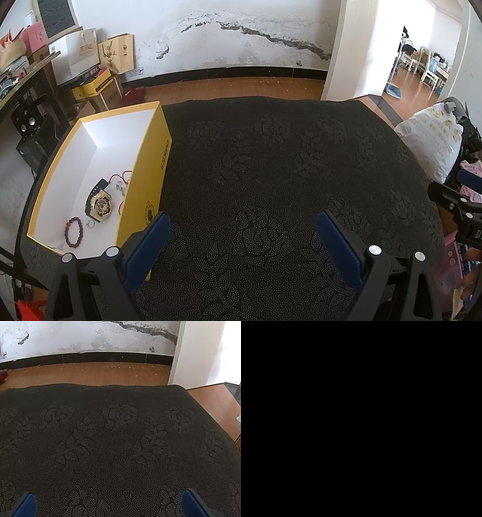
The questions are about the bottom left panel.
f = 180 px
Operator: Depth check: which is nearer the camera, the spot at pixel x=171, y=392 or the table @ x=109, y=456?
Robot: The table @ x=109, y=456.
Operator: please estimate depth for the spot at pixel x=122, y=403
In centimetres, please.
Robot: 48.9 centimetres.
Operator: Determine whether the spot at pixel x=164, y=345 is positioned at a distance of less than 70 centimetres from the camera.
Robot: No.
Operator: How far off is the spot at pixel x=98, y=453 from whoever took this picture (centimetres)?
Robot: 36.3 centimetres.
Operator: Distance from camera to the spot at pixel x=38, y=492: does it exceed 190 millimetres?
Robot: Yes.
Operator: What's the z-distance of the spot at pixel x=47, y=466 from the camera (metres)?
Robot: 0.329 metres.
